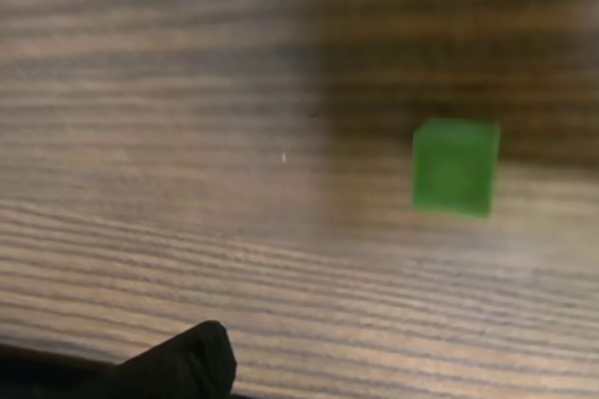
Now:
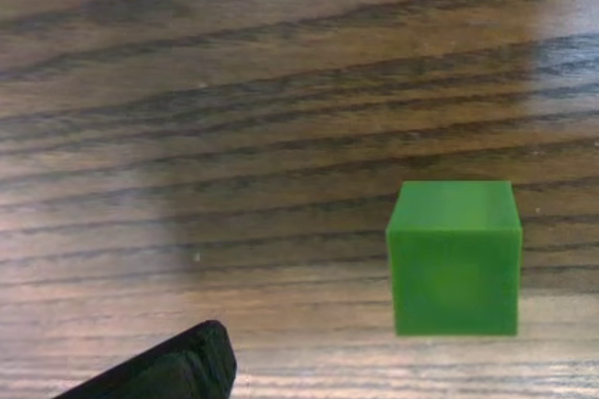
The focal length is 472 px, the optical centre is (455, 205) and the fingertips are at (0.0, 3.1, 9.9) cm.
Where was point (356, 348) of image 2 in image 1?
[383, 239]
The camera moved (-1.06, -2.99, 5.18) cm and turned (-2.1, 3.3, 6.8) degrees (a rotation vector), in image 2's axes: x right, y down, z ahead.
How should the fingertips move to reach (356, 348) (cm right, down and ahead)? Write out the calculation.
In image 1: (383, 239)
Lens distortion: small
Without the rotation = (383, 239) rotated by (2.1, -3.3, -6.8) degrees = (359, 232)
Parallax in y = 232 − 348 = -116 px
Pixels from centre = 232 − 205 = 27 px
Depth = (focal length × move down − pixels from centre × move ahead) ÷ parallax = (472 × (-2.99) − 27 × 5.18) ÷ (-116) = (-1411.28 − 139.86) ÷ (-116) = -1551.14 ÷ (-116) = 13.4 cm
Right of the camera = (x − centre x) × depth ÷ focal length = (356 − 455) × 13.4 ÷ 472 = -2.8 cm
Down from the camera = (y − centre y) × depth ÷ focal length = (348 − 205) × 13.4 ÷ 472 = 4.1 cm
From the fingertips = (right, down, depth) − fingertips = (-2.8, 4.1, 13.4) − (0.0, 3.1, 9.9) = (-2.8, 1.0, 3.5) cm
Between the fingers? no
